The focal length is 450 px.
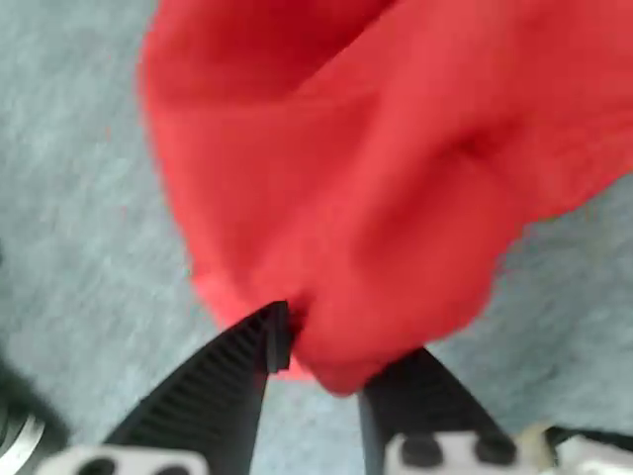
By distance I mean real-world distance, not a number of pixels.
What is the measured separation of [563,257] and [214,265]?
0.144 m

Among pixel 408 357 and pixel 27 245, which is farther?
pixel 27 245

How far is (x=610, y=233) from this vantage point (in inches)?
7.19

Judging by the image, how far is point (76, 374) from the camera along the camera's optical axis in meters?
0.229

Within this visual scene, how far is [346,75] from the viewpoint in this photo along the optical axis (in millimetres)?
158

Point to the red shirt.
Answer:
(396, 178)

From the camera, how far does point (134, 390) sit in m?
0.228

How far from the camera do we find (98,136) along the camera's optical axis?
19.2cm

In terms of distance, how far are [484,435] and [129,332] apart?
0.185 meters

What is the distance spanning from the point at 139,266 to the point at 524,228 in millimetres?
170

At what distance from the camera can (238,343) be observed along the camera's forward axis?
111 millimetres

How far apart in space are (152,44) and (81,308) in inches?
5.07

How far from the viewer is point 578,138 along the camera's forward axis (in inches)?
6.33

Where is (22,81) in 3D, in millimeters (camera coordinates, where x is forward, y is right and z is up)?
(188, -123, 66)

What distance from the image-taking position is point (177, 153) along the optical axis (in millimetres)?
168

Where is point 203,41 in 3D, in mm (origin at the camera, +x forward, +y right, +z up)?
(159, -39, 70)

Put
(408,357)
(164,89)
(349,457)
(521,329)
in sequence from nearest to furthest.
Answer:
(408,357), (164,89), (521,329), (349,457)

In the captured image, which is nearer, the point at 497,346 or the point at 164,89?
the point at 164,89
